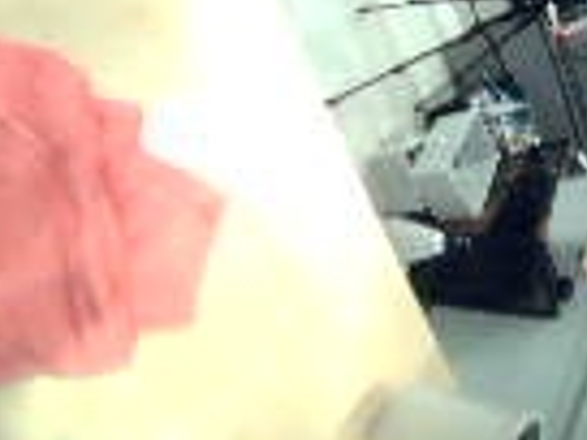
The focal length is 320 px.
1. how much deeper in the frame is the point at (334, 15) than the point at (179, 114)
about 101.3 centimeters
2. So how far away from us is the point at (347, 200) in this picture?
about 45.2 centimeters
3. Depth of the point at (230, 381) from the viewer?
about 37.0 centimeters
